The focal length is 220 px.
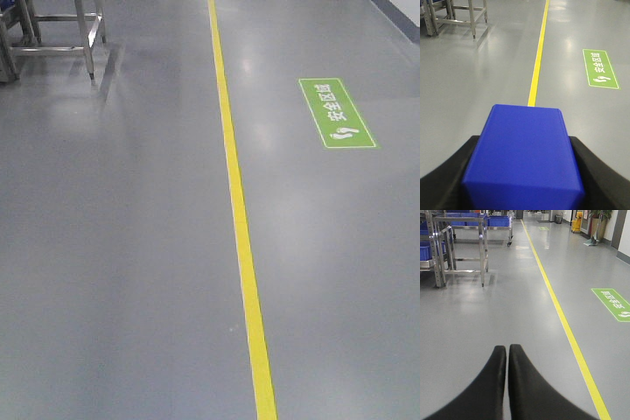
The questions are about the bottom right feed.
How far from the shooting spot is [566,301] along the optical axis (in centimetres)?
234.9

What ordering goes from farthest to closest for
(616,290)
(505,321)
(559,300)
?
(616,290) → (559,300) → (505,321)

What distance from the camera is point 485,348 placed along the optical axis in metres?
1.582

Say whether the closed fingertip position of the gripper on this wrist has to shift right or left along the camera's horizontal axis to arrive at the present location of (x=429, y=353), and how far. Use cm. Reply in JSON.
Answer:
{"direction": "left", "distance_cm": 66.2}

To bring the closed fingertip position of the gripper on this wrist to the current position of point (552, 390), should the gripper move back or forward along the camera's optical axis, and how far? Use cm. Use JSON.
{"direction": "back", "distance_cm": 4.3}

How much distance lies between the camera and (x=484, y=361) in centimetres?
146.4

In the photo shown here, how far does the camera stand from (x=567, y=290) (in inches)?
102.75

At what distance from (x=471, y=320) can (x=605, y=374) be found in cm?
114.7

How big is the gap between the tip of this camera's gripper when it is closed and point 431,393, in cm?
127.5

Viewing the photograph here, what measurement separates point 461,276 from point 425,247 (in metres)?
0.752

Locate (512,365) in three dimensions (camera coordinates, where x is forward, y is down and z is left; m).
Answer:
(0.099, 0.023, 0.006)

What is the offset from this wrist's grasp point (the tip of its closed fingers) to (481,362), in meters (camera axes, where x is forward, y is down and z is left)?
(1.331, 0.291, 0.284)

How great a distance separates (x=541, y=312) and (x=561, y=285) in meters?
0.765

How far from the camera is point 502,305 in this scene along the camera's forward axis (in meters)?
2.194

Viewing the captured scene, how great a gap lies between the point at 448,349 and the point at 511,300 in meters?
0.943

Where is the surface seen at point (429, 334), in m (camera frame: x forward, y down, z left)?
(1.690, 0.156, 0.762)

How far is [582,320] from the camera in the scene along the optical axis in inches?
79.34

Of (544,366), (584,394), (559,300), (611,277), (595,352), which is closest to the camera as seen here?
(584,394)

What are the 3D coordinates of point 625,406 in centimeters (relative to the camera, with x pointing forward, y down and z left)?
(123.1, 48.9, -53.4)

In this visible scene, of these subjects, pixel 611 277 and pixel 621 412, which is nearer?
pixel 621 412

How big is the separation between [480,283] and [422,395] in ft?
5.609

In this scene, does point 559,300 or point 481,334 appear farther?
point 559,300

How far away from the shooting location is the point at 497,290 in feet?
8.261

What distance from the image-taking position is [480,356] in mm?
1501

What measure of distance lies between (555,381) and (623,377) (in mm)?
437

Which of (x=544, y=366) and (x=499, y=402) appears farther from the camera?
(x=544, y=366)

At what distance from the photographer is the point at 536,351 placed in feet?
5.218
